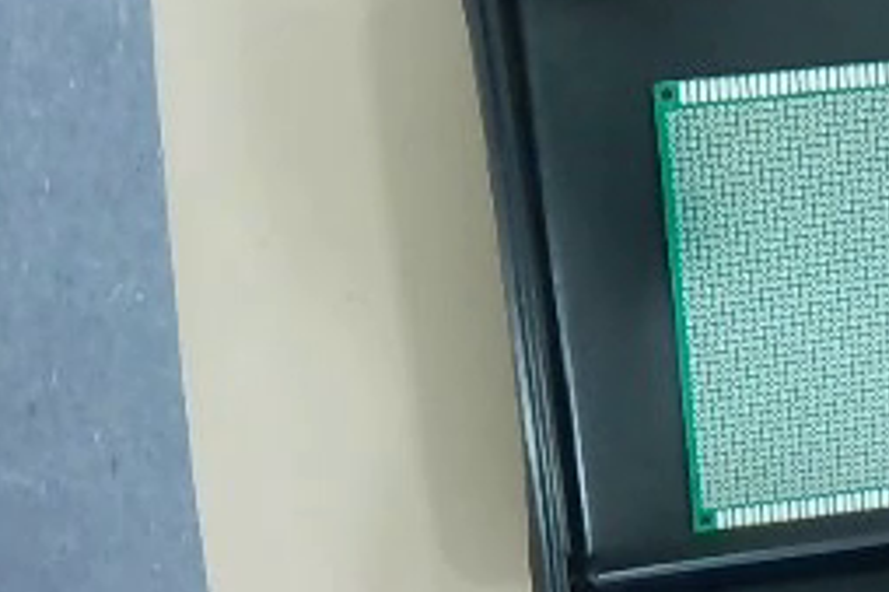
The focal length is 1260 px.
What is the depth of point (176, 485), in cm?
125.2
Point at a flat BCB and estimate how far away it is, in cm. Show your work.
Pixel: (820, 299)
Edge pixels: (808, 66), (846, 513)
Apparent span = √((846 - 808)² + (513 - 66)²) = 449 px
Actual span ≈ 12.0 cm
Distance from the camera = focal length × actual span / apparent span = 1260 × 12.0 / 449 = 33.7 cm
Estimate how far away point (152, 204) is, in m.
1.181
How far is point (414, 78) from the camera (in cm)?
30.6
